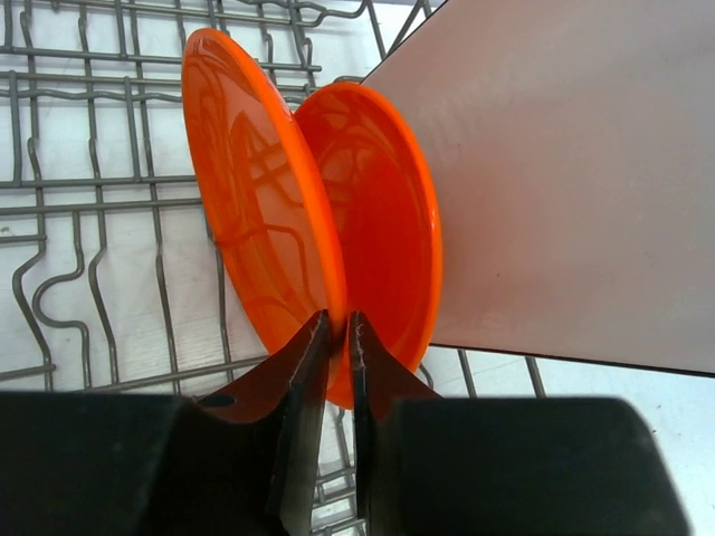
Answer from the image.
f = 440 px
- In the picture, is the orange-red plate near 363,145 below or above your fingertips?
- In the picture, the orange-red plate near 363,145 is above the fingertips.
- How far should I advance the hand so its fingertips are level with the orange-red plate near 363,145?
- 2.9 inches ahead.
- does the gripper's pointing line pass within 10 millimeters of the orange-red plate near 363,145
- no
